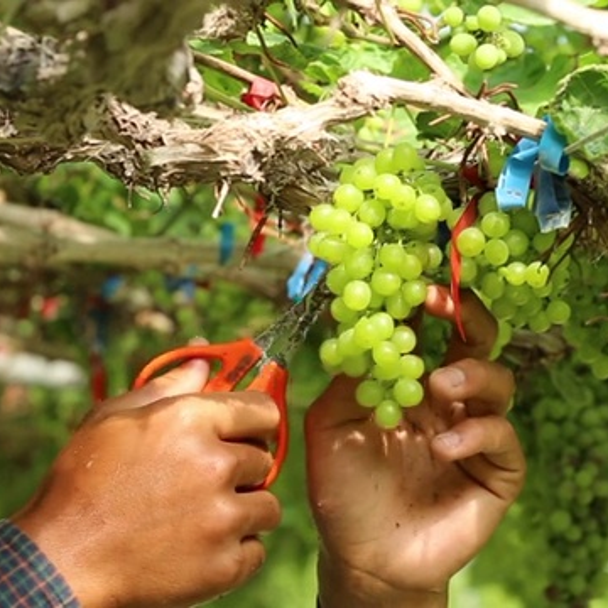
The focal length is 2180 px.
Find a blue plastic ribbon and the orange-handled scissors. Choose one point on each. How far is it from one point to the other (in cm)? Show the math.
Blue plastic ribbon: at (532, 164), depth ≈ 136.8 cm
Orange-handled scissors: at (249, 362), depth ≈ 149.8 cm
Gap across the image ≈ 22.6 cm
Depth gap = 149.8 - 136.8 = 13.0 cm
Total distance = √(gap across the image² + depth gap²) = √(22.6² + 13.0²) = 26.1 cm
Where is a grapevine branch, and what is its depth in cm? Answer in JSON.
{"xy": [90, 242], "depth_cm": 220.6}
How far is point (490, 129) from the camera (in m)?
1.38
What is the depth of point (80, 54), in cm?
120.5
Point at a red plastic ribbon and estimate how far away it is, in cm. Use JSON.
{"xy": [458, 259], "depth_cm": 140.1}
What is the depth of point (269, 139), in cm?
140.2
